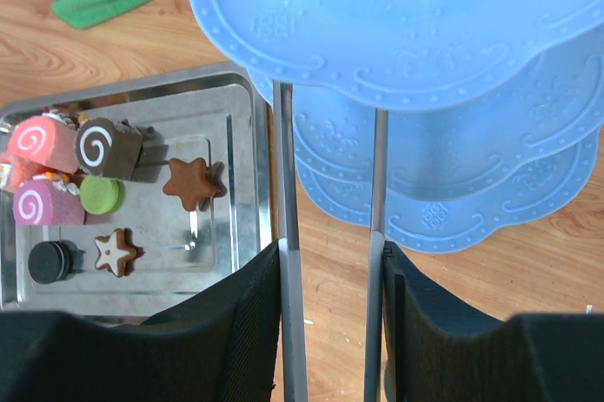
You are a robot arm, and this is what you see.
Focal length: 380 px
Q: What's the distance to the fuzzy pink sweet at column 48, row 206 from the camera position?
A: The depth is 36.6cm.
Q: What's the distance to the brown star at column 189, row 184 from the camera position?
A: The depth is 34.3cm.
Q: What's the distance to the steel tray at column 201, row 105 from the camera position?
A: The depth is 36.3cm.
